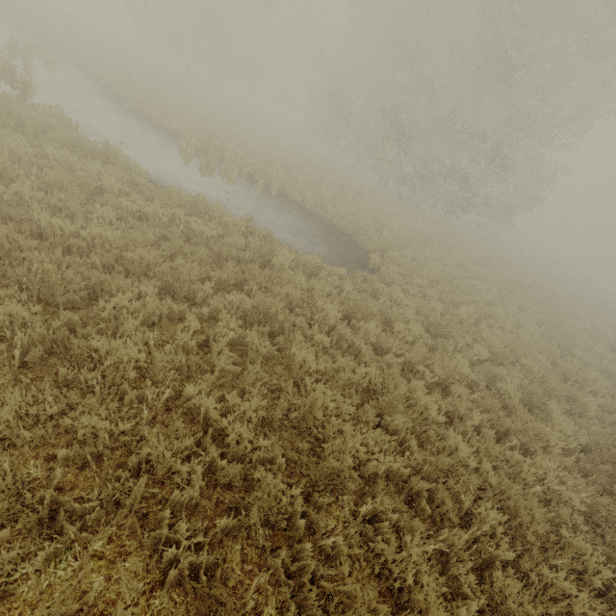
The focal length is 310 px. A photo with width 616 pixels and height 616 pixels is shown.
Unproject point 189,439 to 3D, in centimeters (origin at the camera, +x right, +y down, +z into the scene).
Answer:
(-134, 148, 348)

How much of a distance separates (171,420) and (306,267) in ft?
17.4

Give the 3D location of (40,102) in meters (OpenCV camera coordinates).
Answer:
(-9.33, -7.18, 10.76)

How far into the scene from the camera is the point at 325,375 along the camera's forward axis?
5.64m

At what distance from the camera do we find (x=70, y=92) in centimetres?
1295

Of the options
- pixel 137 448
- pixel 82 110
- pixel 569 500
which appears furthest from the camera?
pixel 82 110

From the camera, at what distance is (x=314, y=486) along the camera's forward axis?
154 inches

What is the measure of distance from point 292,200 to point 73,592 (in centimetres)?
1332

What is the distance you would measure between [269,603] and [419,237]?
17.2 meters

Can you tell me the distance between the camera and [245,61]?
31.5 m

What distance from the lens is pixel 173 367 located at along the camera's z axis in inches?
167

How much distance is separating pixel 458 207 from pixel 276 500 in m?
21.8

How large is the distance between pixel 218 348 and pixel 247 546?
99.2 inches

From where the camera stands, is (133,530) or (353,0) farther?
(353,0)

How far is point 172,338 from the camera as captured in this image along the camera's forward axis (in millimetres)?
4668

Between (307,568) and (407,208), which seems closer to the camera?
(307,568)

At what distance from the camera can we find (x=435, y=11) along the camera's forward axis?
60.6 feet

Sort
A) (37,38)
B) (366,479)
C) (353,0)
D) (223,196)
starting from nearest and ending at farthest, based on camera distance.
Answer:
1. (366,479)
2. (223,196)
3. (37,38)
4. (353,0)

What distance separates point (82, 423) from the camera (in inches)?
121

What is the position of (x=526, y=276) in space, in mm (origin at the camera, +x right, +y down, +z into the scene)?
(14663, -2095, 20625)

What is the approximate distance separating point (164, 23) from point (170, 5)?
1646 mm

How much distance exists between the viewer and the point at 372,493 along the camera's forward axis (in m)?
3.96

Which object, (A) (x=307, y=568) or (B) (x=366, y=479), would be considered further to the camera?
(B) (x=366, y=479)
